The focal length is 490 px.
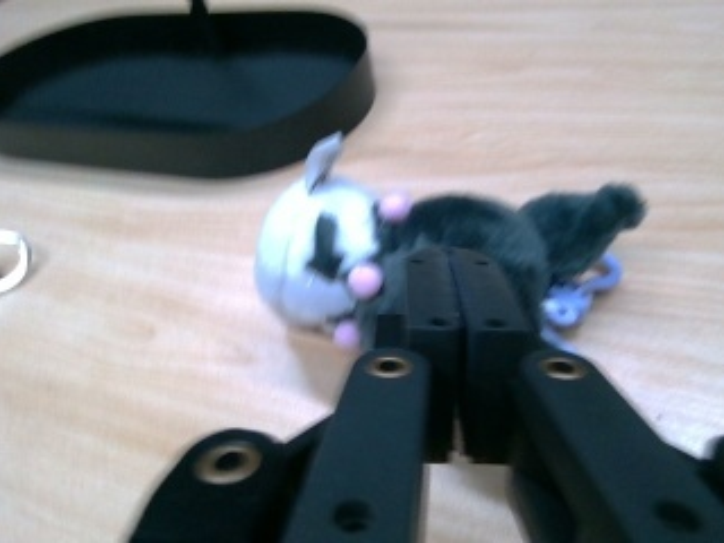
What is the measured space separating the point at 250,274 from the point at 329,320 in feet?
0.25

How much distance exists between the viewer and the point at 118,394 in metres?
0.19

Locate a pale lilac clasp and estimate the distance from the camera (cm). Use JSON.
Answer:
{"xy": [575, 297], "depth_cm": 15.8}

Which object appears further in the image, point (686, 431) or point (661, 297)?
point (661, 297)

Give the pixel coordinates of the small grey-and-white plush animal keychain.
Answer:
(469,222)

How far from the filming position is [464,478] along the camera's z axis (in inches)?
5.73

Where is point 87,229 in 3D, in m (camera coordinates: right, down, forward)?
(-0.144, -0.022, 0.271)

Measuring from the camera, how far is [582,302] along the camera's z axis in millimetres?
159

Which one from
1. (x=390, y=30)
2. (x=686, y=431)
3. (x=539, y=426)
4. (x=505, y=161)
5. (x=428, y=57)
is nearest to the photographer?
(x=539, y=426)

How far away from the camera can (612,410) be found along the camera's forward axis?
0.196 ft

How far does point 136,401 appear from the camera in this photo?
19.0 cm

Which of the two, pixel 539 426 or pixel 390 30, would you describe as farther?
pixel 390 30

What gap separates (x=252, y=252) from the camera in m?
0.23

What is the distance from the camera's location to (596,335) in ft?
0.55

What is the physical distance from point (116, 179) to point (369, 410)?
0.28m

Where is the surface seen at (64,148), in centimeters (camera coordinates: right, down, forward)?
(-17.5, -7.3, 30.5)

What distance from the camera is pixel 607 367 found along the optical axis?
158mm

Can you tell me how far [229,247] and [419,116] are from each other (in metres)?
0.13

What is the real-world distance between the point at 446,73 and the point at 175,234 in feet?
0.63
